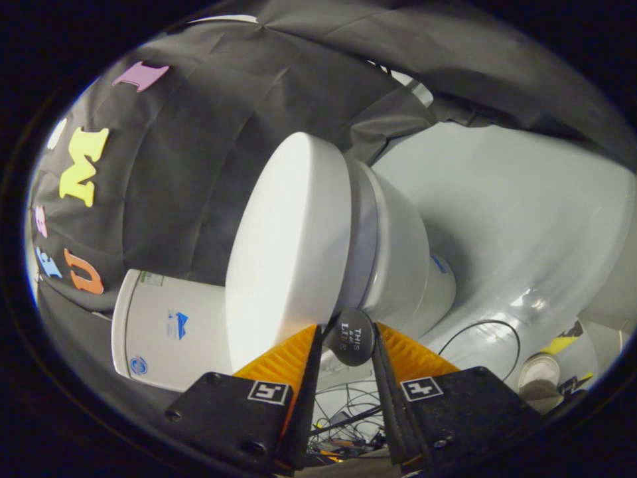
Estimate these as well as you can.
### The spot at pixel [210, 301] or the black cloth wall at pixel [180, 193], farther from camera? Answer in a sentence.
Of the spot at pixel [210, 301] and the black cloth wall at pixel [180, 193], the one sitting further away is the black cloth wall at pixel [180, 193].

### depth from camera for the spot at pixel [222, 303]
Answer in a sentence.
The camera is separated from the spot at pixel [222, 303] by 19.9in.

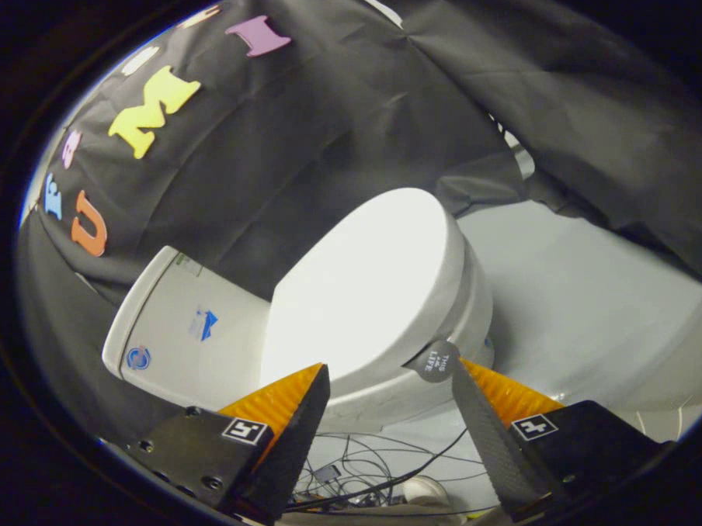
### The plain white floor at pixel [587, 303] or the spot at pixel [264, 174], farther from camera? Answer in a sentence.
Of the plain white floor at pixel [587, 303] and the spot at pixel [264, 174], the one sitting further away is the spot at pixel [264, 174].

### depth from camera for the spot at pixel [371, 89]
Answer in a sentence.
The camera is separated from the spot at pixel [371, 89] by 28.6in.

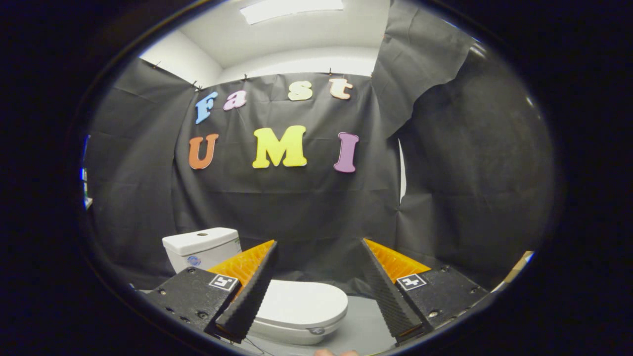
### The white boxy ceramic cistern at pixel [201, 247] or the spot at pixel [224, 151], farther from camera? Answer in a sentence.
Of the white boxy ceramic cistern at pixel [201, 247] and the spot at pixel [224, 151], the one sitting further away is the spot at pixel [224, 151].

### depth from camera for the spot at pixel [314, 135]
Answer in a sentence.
The camera is separated from the spot at pixel [314, 135] by 41.9in.

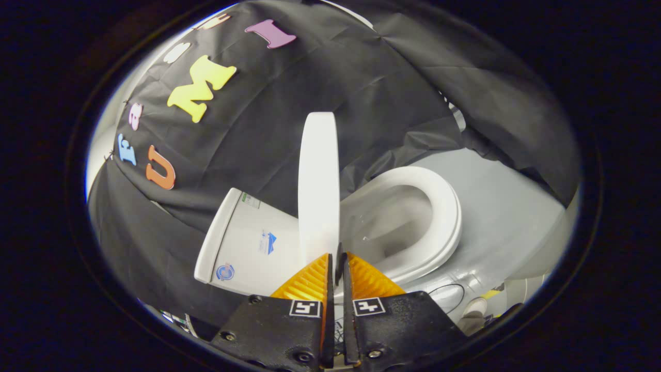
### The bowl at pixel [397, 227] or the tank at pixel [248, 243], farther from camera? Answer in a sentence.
Of the bowl at pixel [397, 227] and the tank at pixel [248, 243], the one sitting further away is the bowl.

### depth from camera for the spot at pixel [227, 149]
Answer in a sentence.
The camera is separated from the spot at pixel [227, 149] by 31.0in.

